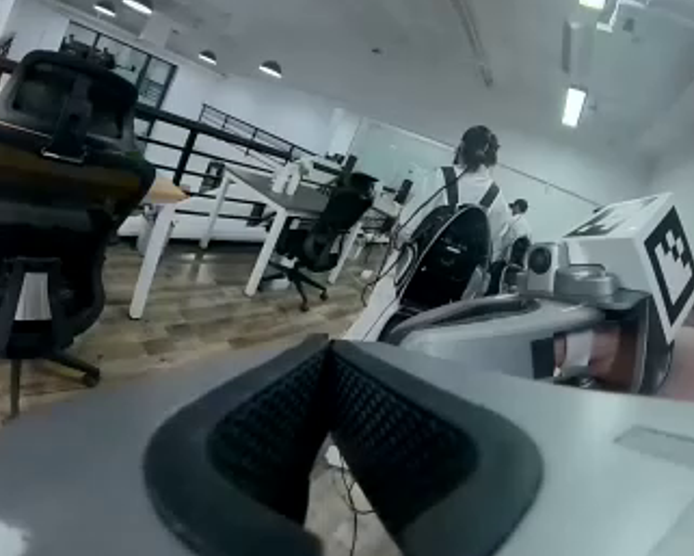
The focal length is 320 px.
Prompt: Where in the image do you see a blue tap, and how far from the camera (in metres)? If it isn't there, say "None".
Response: None

